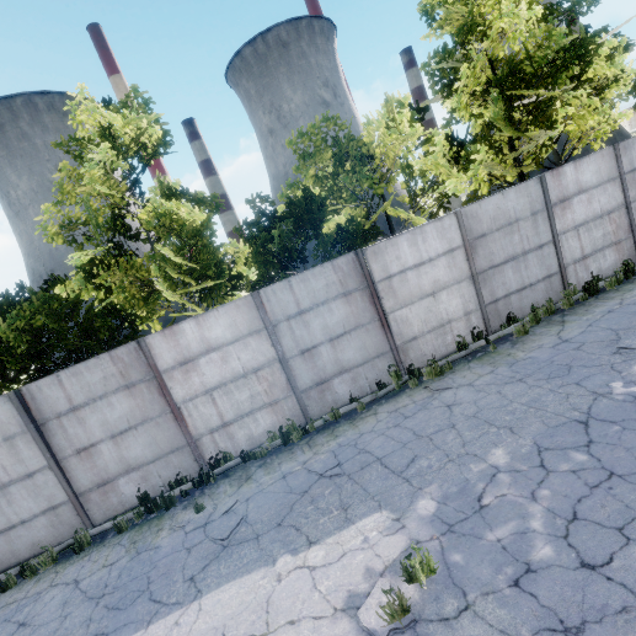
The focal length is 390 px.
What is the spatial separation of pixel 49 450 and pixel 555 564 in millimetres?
9926

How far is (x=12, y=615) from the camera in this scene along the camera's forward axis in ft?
23.0

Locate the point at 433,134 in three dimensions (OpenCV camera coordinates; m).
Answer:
(4.87, -7.68, 17.12)

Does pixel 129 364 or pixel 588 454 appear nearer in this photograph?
pixel 588 454

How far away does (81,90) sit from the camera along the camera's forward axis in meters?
11.4

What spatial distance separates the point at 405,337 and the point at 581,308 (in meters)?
4.95

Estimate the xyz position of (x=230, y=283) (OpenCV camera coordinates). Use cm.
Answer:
(-282, -107, 1275)

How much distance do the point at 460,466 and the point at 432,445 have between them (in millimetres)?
906

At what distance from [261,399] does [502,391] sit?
565 cm

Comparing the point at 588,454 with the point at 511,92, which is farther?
the point at 511,92

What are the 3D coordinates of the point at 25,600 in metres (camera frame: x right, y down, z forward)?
(-5.69, 5.51, 7.31)

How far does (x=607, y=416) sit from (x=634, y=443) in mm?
805

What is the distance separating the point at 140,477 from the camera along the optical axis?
9.38 meters

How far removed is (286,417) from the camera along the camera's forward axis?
33.4 feet

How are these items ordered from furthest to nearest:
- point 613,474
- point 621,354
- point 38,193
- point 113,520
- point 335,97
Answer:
point 335,97 → point 38,193 → point 113,520 → point 621,354 → point 613,474

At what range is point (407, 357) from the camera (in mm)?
10857

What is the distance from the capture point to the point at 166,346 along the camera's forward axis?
943cm

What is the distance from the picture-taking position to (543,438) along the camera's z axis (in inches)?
247

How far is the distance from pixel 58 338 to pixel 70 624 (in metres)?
7.82

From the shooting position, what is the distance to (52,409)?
8939 mm

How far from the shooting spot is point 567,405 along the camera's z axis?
689 centimetres

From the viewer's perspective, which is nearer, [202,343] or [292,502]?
[292,502]

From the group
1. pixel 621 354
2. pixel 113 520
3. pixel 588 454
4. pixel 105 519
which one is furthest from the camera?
pixel 105 519
